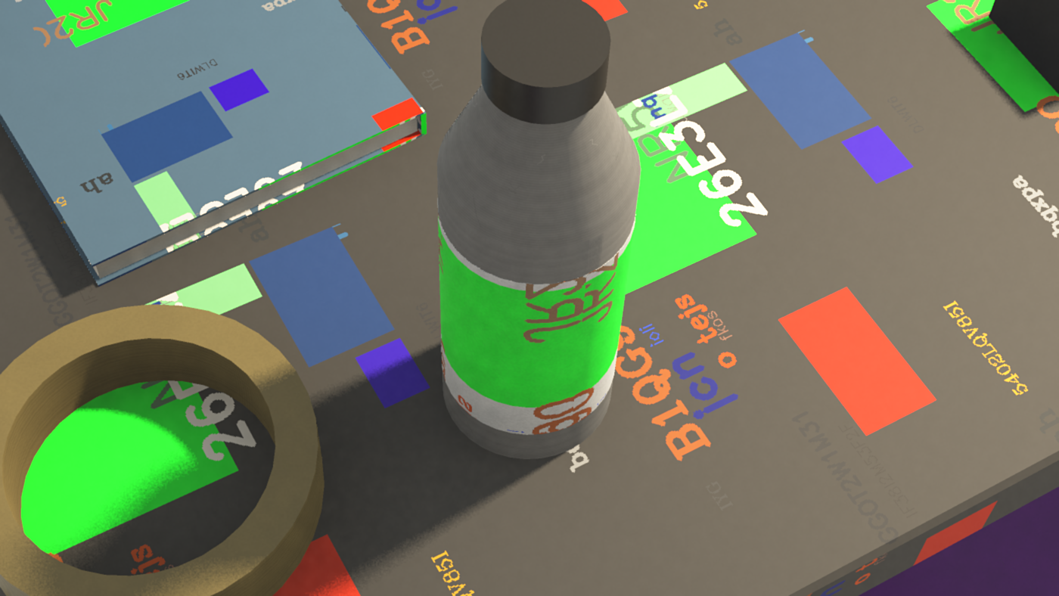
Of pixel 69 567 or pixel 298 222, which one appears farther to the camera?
pixel 298 222

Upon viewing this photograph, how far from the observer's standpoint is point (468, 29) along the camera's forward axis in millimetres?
598

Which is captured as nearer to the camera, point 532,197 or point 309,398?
point 532,197

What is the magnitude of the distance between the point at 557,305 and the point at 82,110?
0.21m

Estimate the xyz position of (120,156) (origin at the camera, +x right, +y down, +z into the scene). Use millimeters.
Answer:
(-133, -46, 546)

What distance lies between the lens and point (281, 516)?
0.46m

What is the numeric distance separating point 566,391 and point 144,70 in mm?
198

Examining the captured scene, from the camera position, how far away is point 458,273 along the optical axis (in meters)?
0.44

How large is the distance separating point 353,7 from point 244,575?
0.23 meters

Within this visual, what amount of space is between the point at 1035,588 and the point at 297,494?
98.9cm

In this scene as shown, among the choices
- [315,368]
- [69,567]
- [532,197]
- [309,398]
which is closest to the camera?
[532,197]

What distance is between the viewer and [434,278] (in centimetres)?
53.7

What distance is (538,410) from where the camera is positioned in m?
0.48

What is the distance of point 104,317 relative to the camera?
49.7cm

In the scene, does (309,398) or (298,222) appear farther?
(298,222)

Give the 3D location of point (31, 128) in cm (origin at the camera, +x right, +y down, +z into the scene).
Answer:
(-16.4, -5.6, 55.2)

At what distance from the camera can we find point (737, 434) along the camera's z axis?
0.51 m

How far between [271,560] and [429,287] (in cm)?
11.4

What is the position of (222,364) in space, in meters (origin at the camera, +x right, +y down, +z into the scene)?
(-0.091, 0.020, 0.495)

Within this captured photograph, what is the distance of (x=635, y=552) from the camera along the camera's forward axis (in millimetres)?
485

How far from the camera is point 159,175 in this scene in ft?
1.78

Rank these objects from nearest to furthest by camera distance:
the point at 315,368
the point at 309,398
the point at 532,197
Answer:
1. the point at 532,197
2. the point at 309,398
3. the point at 315,368

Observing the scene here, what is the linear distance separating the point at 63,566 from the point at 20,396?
0.186 feet
